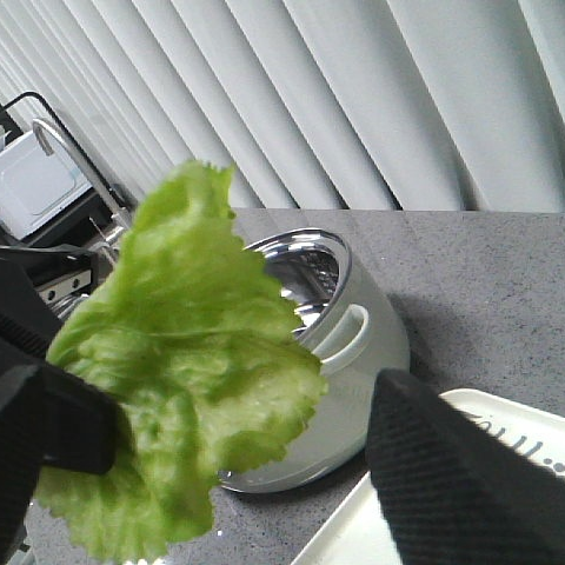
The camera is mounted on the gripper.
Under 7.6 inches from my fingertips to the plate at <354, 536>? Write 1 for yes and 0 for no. 0
